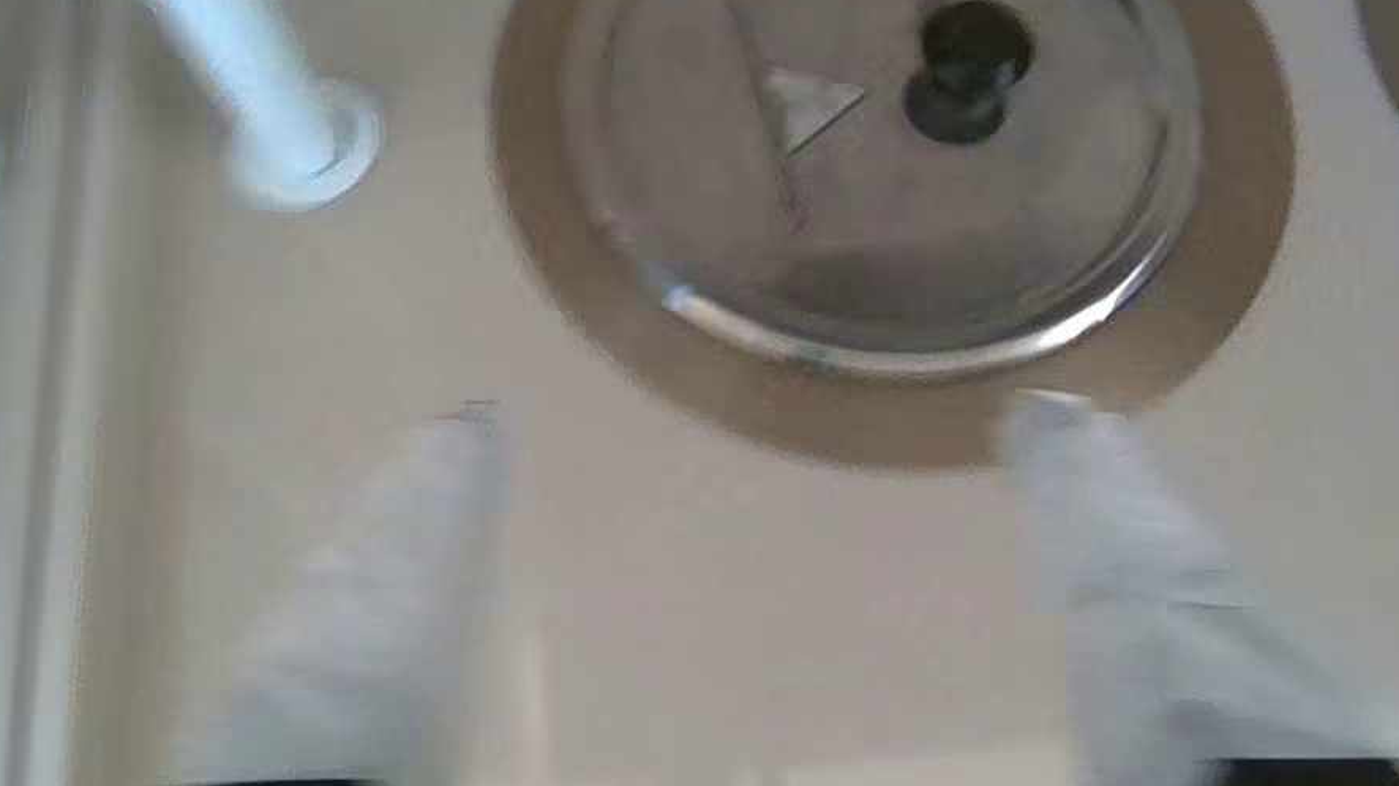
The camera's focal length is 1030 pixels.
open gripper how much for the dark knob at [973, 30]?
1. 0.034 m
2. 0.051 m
1
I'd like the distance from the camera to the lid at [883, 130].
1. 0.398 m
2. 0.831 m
1
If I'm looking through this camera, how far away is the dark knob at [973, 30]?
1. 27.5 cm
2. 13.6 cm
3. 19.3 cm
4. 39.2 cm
4
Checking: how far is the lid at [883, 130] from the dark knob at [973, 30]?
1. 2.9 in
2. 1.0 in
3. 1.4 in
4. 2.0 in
4
